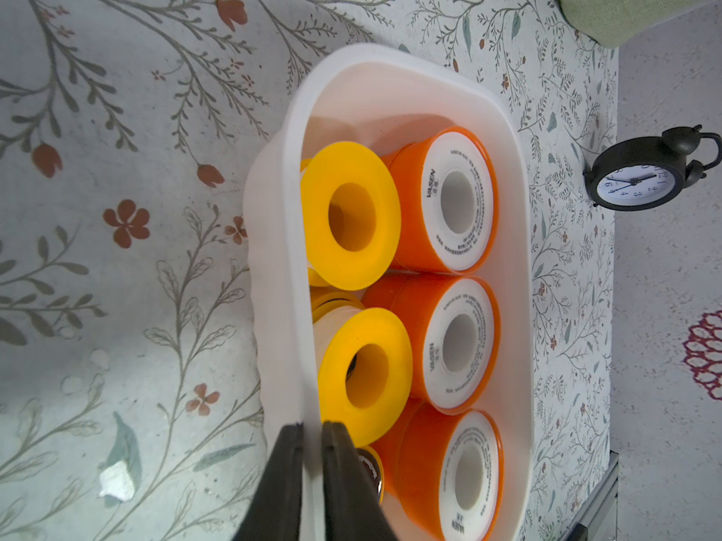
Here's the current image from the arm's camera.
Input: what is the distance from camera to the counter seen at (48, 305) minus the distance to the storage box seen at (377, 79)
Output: approximately -3.4 cm
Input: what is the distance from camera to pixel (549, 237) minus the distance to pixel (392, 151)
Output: approximately 19.1 cm
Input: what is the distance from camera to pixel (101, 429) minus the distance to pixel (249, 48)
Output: approximately -3.1 cm
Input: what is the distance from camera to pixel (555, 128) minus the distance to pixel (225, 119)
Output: approximately 23.8 cm
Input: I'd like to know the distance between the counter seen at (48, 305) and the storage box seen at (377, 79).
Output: approximately 14.6 cm
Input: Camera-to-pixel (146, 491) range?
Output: approximately 11.5 cm
